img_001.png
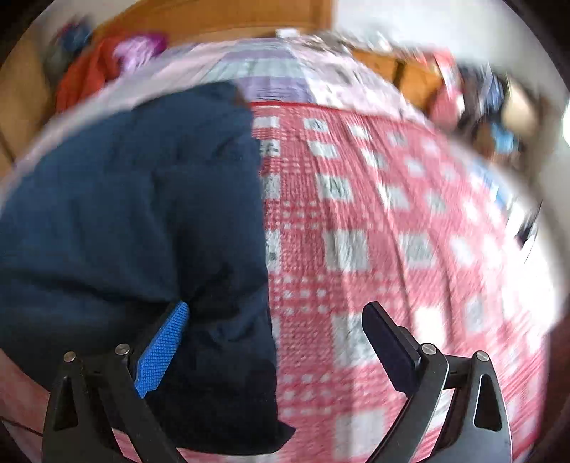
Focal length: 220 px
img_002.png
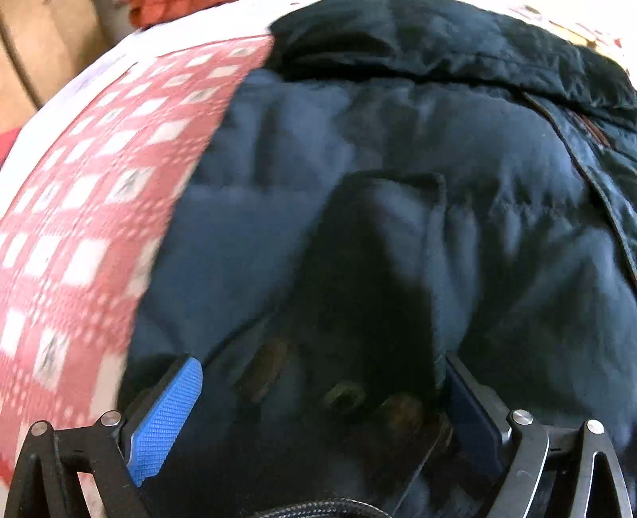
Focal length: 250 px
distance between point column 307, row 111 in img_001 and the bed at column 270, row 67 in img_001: 38.8 centimeters
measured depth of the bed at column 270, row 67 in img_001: 52.6 centimeters
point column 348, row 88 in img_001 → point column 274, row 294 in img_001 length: 56.5 centimeters
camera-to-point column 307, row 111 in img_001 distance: 32.3 centimeters
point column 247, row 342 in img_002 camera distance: 9.9 centimeters
